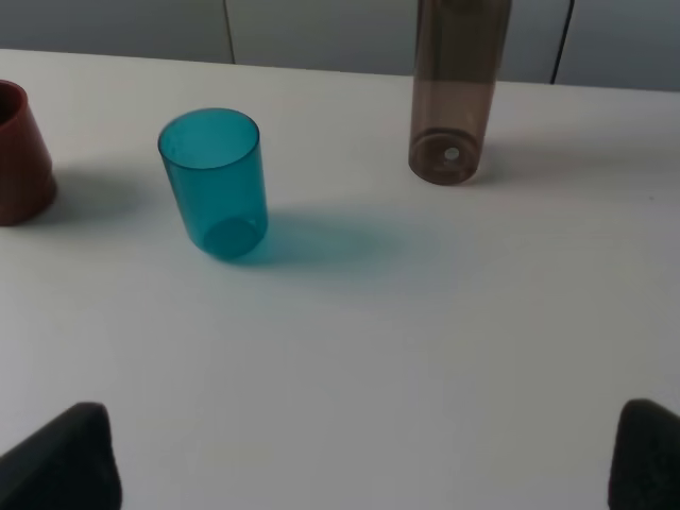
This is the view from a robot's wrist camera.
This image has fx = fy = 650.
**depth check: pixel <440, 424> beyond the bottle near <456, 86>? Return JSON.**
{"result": false}

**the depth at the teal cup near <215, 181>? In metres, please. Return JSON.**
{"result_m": 0.445}

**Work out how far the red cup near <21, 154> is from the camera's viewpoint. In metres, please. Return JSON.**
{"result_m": 0.499}

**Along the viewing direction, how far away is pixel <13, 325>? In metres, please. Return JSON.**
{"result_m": 0.454}

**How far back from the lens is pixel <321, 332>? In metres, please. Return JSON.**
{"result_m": 0.453}

